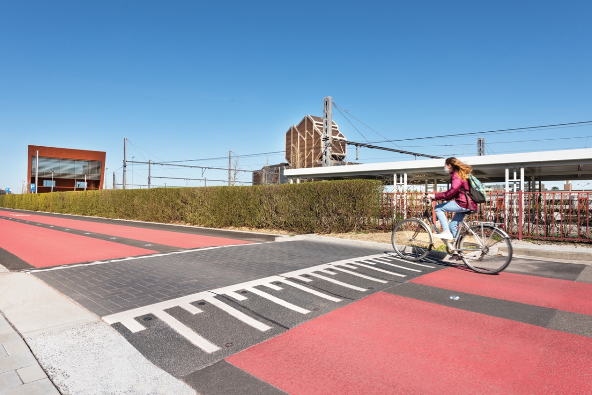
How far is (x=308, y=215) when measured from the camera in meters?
13.6

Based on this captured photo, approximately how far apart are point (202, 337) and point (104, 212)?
93.7 feet

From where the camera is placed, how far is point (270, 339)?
3.34 m

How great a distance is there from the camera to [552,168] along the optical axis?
18.3m

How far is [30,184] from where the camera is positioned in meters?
61.9

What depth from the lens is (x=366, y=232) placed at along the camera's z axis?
41.4 ft

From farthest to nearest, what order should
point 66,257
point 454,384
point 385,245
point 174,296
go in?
1. point 385,245
2. point 66,257
3. point 174,296
4. point 454,384

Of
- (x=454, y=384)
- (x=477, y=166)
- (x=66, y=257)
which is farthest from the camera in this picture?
(x=477, y=166)

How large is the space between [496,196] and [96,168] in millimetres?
75439

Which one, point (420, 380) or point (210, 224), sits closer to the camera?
point (420, 380)

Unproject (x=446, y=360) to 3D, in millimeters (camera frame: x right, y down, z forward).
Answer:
(1275, 1379, 2971)

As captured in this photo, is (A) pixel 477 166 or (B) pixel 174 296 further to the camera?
(A) pixel 477 166

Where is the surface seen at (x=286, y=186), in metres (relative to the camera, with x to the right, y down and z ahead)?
(-0.37, -0.45, 14.30)

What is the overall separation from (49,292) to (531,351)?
18.5ft

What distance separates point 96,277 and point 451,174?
6360 millimetres

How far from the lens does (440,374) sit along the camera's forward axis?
2752 mm

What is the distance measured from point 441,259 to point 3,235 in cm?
1529

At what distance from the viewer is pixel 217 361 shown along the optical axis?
2906 mm

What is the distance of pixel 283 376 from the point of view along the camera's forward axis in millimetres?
2693

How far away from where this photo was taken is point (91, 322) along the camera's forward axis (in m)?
3.68

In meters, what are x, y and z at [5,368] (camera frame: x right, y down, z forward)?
(-2.20, 1.30, 2.66)

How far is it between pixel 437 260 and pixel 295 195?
737 cm

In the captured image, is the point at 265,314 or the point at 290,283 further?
the point at 290,283
